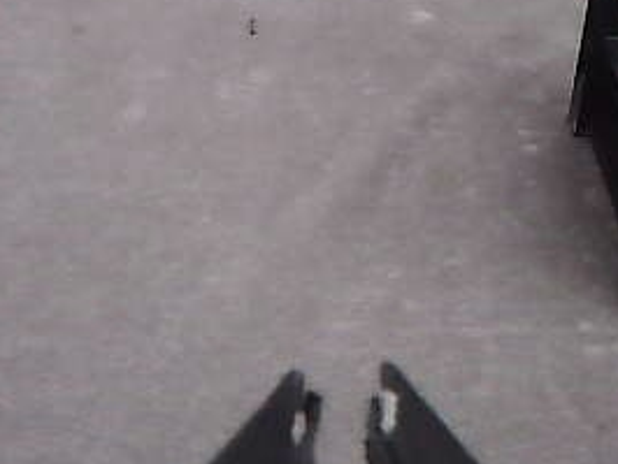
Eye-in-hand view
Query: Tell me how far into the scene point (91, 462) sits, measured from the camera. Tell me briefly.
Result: 26.9 centimetres from the camera.
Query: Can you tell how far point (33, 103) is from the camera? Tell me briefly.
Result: It's roughly 41.3 centimetres from the lens.
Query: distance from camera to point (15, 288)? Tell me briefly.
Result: 32.3 centimetres, roughly.
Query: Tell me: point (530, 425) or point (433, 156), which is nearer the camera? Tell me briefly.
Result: Point (530, 425) is nearer the lens.
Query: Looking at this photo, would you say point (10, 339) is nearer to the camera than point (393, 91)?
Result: yes
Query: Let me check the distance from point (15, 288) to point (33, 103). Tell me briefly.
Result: roughly 11.3 centimetres
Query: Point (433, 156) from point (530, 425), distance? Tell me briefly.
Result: Roughly 13.1 centimetres.
